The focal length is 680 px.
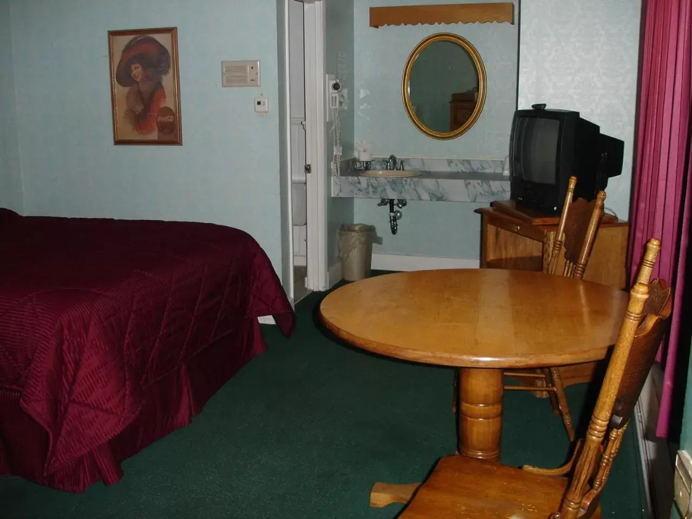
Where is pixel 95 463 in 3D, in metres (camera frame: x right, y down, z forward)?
(-0.84, 0.68, 2.27)

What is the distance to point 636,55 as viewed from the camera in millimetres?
3482

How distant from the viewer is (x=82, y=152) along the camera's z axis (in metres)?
4.36

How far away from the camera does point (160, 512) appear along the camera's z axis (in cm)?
220

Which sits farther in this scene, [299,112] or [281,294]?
[299,112]

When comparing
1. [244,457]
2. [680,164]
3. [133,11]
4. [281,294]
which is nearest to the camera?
[680,164]

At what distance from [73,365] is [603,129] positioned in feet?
9.18

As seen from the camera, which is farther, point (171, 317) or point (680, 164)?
point (171, 317)

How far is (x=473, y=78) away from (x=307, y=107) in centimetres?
134

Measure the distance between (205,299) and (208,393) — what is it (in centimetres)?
45

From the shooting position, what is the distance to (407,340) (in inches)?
65.4

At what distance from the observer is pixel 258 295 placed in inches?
132

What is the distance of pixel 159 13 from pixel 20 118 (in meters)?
1.20

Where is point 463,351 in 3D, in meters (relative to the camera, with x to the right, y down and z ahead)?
(0.27, 0.21, 1.58)

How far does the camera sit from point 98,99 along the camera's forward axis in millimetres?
4250

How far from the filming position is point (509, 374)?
8.60 feet

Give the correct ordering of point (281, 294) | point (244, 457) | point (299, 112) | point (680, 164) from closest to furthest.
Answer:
point (680, 164), point (244, 457), point (281, 294), point (299, 112)

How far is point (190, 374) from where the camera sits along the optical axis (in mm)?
2826

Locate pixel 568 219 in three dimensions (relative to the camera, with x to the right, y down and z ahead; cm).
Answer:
(88, -16, 267)

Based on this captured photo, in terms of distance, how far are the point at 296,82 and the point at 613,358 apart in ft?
13.0

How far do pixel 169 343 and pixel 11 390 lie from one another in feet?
1.90

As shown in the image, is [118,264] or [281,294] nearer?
[118,264]

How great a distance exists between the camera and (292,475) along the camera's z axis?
2432 mm
